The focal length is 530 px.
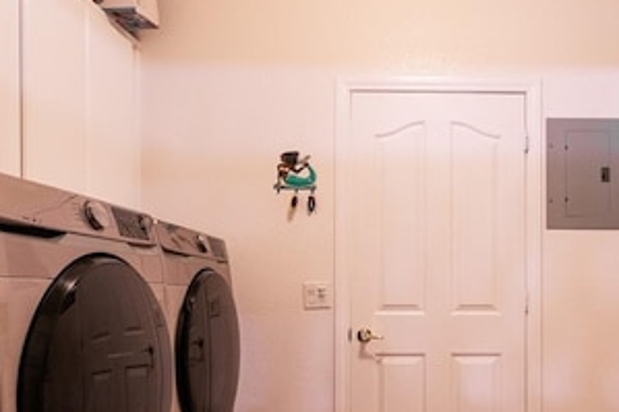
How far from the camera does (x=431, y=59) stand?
8.31ft

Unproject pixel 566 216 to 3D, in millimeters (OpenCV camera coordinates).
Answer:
(1180, 33, 2282)

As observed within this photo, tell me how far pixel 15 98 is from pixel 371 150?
128 centimetres

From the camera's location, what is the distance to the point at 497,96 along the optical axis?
2.44 metres

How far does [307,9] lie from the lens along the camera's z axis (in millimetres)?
2695

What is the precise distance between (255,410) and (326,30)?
1768 mm

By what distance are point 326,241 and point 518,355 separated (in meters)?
1.03

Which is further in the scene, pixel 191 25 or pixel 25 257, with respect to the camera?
pixel 191 25

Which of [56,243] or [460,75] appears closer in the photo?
[56,243]

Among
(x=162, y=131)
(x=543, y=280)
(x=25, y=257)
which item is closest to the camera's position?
(x=25, y=257)

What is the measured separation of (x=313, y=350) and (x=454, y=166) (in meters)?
1.07

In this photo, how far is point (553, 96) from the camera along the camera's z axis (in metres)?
2.39

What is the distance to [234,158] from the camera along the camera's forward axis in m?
2.66

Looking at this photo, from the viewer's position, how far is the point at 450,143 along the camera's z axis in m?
2.45

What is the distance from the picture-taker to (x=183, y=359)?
1.78 metres

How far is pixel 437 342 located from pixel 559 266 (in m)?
0.67

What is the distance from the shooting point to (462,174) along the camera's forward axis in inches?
95.3

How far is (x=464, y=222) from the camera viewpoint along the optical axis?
239cm

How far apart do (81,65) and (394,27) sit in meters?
1.27

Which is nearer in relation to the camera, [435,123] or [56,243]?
[56,243]

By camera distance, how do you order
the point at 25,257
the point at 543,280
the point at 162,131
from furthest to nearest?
the point at 162,131, the point at 543,280, the point at 25,257

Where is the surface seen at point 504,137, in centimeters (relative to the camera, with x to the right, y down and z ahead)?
(90, -32, 240)

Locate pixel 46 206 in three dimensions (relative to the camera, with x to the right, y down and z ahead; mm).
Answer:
(-491, 15, 1223)
